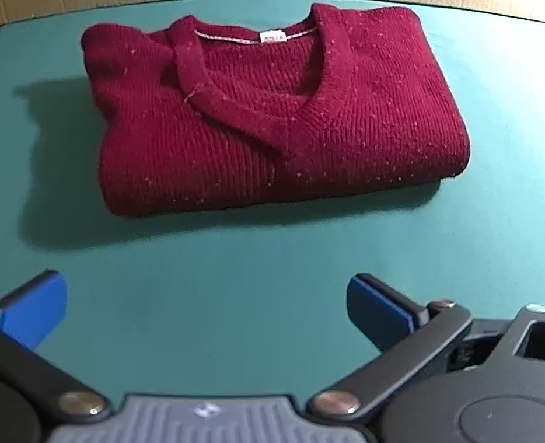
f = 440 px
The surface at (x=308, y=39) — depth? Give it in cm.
36.0
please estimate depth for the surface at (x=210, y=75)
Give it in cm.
31.6
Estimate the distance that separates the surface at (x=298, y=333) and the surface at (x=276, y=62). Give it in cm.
21.7
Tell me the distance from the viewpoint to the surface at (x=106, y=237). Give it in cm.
29.8
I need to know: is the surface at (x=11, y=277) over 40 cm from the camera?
No.
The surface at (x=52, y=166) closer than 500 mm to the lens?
Yes.
